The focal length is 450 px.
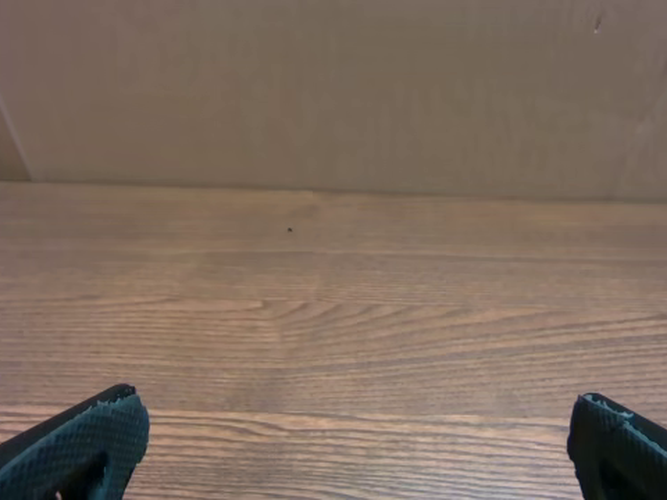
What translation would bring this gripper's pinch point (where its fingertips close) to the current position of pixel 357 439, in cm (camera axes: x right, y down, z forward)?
(1.1, 8.5, 18.7)

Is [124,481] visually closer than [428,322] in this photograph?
Yes

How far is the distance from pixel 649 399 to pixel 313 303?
0.882ft

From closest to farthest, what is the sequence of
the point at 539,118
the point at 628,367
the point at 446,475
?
the point at 446,475, the point at 628,367, the point at 539,118

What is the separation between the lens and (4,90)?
0.581m

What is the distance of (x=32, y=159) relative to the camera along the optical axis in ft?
2.079

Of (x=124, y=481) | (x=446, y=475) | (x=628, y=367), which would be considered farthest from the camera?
(x=628, y=367)

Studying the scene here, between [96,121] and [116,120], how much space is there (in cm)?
2.6

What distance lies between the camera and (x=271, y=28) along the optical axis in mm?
511

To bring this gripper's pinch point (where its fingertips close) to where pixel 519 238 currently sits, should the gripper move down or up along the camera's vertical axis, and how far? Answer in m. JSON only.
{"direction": "up", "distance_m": 0.048}

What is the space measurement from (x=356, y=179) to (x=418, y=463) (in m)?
0.415

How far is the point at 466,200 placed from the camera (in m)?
0.605

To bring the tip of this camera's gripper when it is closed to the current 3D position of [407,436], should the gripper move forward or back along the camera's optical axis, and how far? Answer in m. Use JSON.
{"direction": "forward", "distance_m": 0.189}

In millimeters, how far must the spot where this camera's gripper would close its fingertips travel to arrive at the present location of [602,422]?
48

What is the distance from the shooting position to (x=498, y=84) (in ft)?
1.730

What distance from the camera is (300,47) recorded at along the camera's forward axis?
522mm

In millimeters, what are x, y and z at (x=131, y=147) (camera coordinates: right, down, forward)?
(-267, -135, 612)

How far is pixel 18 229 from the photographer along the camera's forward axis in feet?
1.726

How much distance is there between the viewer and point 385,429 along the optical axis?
288 mm

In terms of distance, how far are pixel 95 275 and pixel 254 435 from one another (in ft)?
0.837

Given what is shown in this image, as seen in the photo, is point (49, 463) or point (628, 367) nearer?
point (49, 463)

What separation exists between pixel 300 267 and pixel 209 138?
24.9 cm

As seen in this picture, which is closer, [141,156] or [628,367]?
[628,367]

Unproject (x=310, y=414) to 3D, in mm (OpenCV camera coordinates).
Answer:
(-15, 109, 300)

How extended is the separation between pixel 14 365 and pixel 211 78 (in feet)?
1.213

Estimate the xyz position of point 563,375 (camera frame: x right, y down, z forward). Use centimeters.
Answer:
(17.3, 9.4, 32.7)

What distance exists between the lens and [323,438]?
0.284m
